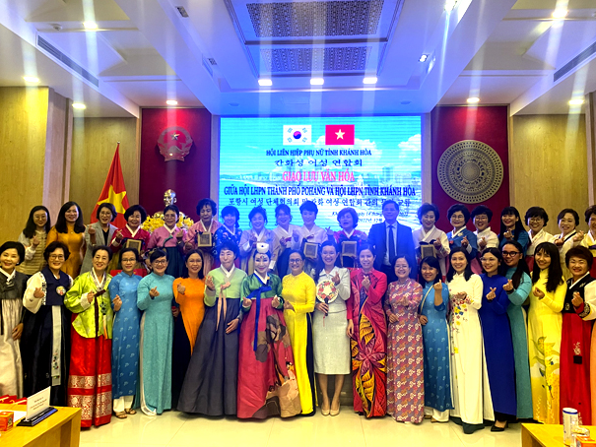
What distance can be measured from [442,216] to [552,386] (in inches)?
151

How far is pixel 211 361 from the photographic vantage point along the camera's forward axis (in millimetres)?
3576

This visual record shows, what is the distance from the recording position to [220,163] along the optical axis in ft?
23.5

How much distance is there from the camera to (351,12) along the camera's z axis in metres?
4.19

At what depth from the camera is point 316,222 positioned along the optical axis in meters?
7.03

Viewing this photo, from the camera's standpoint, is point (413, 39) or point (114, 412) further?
point (413, 39)

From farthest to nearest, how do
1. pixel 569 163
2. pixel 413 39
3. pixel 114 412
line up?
pixel 569 163
pixel 413 39
pixel 114 412

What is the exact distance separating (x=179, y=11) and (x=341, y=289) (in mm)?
2964

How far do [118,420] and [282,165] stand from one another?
4.57 meters

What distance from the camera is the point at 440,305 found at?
360 centimetres

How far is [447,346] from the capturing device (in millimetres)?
3577

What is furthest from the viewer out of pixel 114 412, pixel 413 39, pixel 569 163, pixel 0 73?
pixel 569 163

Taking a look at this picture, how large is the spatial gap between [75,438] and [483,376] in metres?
2.89

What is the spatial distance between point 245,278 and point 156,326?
834 millimetres

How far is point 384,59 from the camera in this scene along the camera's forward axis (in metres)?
5.05

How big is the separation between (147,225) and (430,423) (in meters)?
3.59

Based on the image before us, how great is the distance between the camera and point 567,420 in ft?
6.91

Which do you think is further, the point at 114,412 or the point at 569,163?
the point at 569,163

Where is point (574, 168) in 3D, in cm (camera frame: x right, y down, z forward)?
(413, -82, 667)

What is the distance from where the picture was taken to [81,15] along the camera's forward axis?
15.3 feet

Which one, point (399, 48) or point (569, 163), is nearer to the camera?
point (399, 48)

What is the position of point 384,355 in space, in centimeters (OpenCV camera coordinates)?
(72, 110, 369)

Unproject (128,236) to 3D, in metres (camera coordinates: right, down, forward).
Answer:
(-1.72, 0.14, 4.48)
